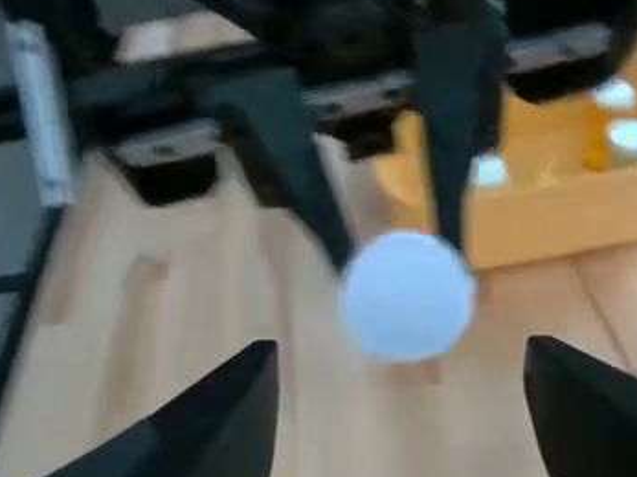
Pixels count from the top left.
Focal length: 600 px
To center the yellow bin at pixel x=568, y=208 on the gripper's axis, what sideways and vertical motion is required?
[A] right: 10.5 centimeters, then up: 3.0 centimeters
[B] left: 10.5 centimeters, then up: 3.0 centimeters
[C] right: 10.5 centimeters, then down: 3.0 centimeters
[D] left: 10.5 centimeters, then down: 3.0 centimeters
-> [C] right: 10.5 centimeters, then down: 3.0 centimeters
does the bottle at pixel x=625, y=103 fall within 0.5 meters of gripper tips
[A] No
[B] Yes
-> [B] Yes
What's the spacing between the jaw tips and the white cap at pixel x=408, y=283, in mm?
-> 19 millimeters.
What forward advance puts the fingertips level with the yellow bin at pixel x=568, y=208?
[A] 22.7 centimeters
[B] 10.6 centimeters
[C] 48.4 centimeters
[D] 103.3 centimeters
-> [A] 22.7 centimeters
